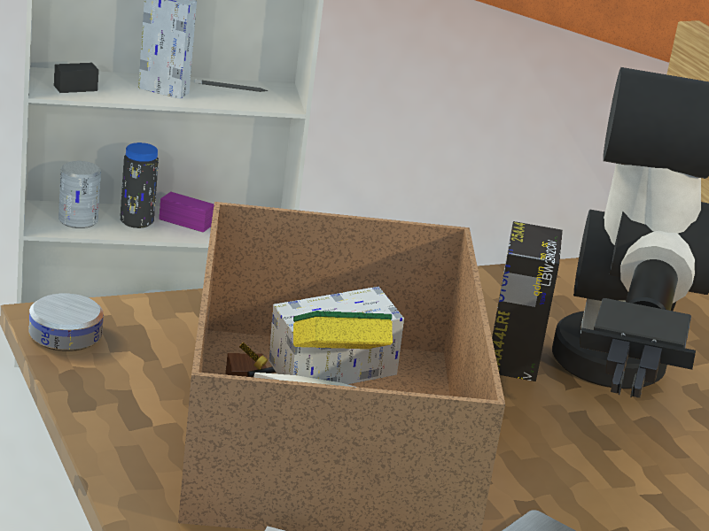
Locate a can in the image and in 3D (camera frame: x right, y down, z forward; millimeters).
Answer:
(66, 322), at (-331, 66, 1870)

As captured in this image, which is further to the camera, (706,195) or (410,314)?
(706,195)

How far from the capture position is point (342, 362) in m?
1.747

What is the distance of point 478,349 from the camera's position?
1717 millimetres

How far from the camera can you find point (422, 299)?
1.949 meters

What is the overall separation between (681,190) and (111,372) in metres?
0.679

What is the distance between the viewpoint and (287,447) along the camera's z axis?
1573 millimetres

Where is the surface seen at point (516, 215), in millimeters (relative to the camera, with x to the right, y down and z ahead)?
(404, -125, 4073)

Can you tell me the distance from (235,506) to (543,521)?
1.046 ft

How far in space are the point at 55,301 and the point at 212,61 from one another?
124.5cm

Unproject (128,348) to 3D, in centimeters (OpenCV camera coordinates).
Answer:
(-26.5, 9.7, 190.5)

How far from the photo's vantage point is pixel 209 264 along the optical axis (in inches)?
68.78

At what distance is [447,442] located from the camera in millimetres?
1574

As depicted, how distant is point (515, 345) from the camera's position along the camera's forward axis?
1935mm

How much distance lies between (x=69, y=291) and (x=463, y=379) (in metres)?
1.606

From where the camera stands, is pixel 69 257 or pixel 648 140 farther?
pixel 69 257

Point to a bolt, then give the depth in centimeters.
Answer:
(254, 357), 179.9 centimeters

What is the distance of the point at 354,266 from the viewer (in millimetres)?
1928

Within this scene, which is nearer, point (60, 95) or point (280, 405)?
point (280, 405)
